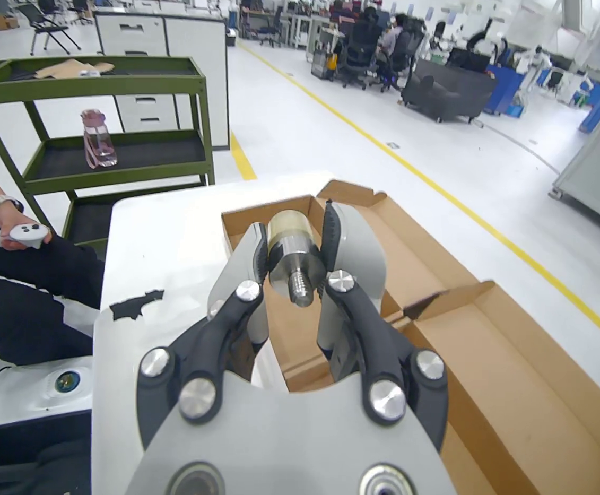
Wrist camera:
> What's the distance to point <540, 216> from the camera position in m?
1.80
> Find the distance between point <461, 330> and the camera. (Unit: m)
0.42
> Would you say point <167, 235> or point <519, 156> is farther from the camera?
point <519, 156>
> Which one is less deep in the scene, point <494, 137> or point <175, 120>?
point <175, 120>
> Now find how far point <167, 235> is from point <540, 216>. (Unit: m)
2.48
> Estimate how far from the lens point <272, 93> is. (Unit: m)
3.03
